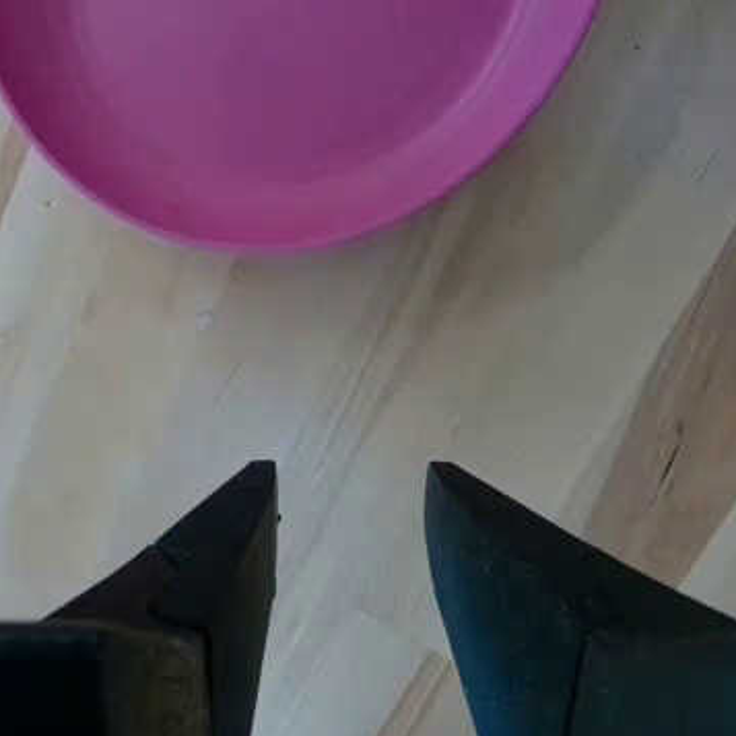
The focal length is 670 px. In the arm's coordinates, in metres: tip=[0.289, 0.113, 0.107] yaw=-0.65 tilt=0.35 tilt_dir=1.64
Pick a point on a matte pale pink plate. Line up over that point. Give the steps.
Matte pale pink plate: pixel (260, 122)
Spot straight below the gripper: (413, 402)
Error right in the picture ≈ -0.049 m
Error up in the picture ≈ 0.092 m
Picture right, in the arm's axes = (cos(yaw), sin(yaw)) = (cos(-0.65), sin(-0.65)) = (0.796, -0.605)
Picture up, in the arm's axes = (-sin(yaw), cos(yaw)) = (0.605, 0.796)
Move = error right × picture right + error up × picture up = -0.049 × (0.796, -0.605) + 0.092 × (0.605, 0.796) = (0.017, 0.103) m
Goal = tip + move = (0.289, 0.113) + (0.017, 0.103) = (0.306, 0.216) m
Distance to move = √(0.017² + 0.103²) = 0.104 m
Already lined up (within 0.02 m)? 0.104 ≥ 0.02, so no
